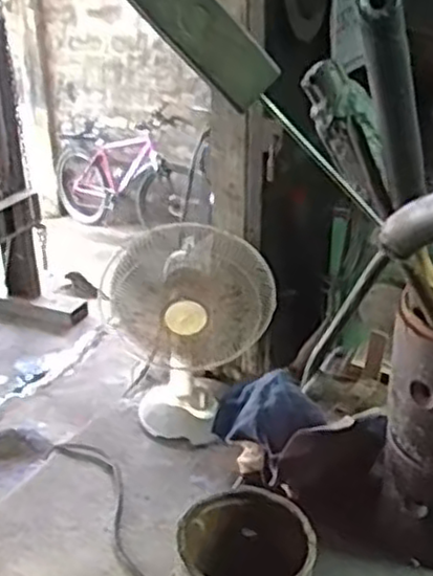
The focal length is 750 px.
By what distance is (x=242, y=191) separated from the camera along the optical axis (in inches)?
78.49

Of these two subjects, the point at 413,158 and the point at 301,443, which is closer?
the point at 413,158

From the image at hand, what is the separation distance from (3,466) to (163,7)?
7.458ft

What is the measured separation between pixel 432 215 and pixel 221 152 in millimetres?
1713

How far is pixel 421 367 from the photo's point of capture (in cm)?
41.1

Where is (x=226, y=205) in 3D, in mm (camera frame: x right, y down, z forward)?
(26, -220, 2063)

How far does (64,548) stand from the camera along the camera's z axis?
66.20 inches

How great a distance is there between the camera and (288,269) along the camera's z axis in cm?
205.9

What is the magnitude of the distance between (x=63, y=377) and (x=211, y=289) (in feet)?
4.058

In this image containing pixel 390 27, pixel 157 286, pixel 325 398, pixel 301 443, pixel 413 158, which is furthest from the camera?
pixel 157 286

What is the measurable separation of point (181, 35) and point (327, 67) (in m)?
0.096

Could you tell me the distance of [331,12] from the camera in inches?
84.10

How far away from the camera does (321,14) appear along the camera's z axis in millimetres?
2097

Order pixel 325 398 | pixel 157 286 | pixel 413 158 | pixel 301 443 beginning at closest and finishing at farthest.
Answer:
1. pixel 413 158
2. pixel 301 443
3. pixel 325 398
4. pixel 157 286

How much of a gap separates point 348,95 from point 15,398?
2523mm

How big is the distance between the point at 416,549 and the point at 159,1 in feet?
1.161

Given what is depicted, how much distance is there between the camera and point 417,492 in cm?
45.2

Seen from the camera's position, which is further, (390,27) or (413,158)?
(413,158)

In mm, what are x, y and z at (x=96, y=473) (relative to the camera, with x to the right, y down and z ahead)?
(-307, 479, 1866)

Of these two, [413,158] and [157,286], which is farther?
[157,286]

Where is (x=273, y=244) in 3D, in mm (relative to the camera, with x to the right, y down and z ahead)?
(150, -113, 2044)

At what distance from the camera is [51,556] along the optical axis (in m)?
1.662

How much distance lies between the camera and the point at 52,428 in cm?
255.7
